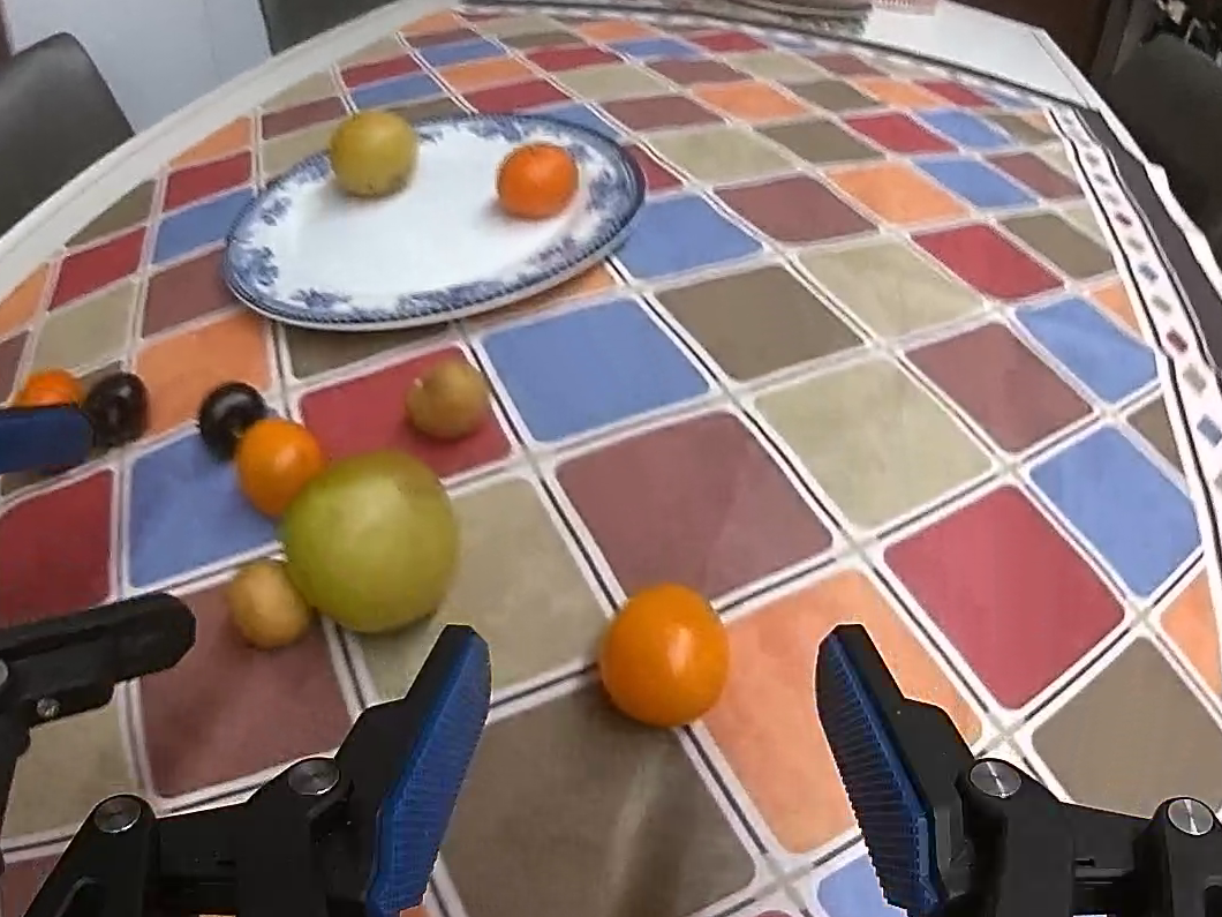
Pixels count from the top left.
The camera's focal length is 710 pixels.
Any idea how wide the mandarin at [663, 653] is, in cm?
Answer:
3.2 cm.
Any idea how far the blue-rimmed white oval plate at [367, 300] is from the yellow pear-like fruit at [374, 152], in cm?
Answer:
10.7 cm.
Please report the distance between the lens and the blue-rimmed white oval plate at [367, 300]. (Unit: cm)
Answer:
27.6 cm.
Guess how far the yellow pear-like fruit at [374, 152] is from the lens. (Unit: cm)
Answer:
32.5 cm.
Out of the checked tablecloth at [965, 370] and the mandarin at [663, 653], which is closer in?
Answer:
The mandarin.
